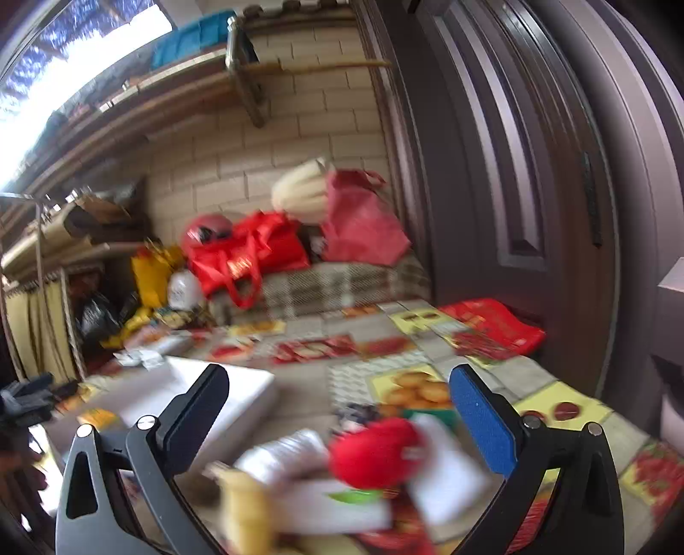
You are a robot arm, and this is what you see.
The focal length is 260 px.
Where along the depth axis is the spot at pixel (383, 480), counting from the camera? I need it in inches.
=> 5.4 inches
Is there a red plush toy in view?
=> yes
